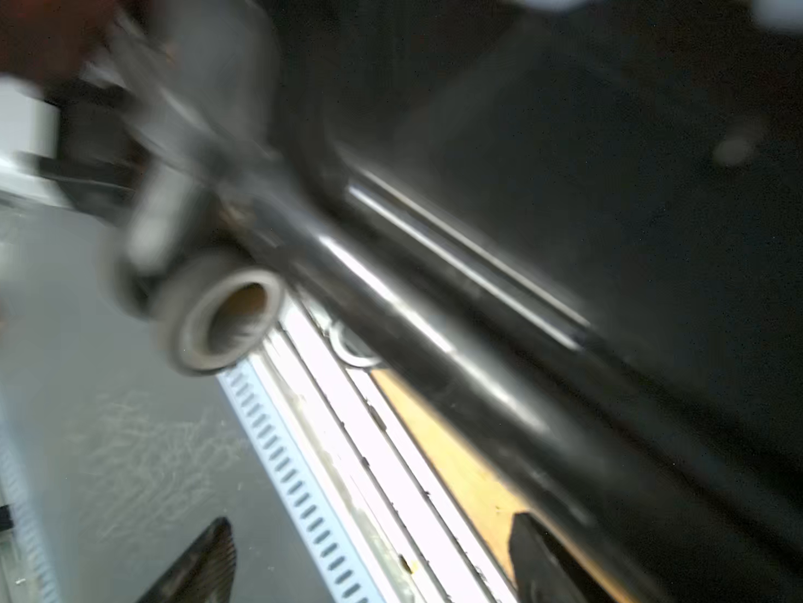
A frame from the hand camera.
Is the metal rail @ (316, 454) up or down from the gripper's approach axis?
down

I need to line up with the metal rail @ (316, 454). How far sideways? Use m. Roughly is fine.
left 0.04

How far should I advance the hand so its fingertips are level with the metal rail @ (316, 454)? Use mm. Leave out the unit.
175

